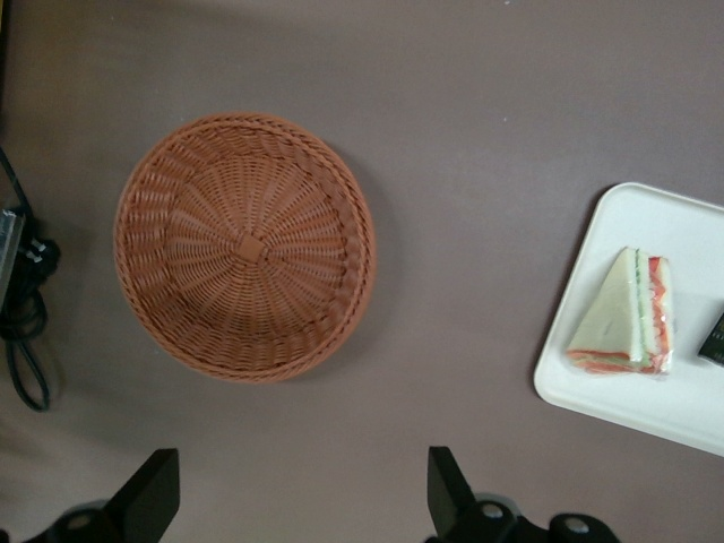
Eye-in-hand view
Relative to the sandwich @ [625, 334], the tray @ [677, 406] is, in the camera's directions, 11.0 cm to the right, 9.5 cm down and 8.3 cm forward.
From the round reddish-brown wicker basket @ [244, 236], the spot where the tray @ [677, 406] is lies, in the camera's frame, 50.4 cm to the right, 19.8 cm down and 0.4 cm back.
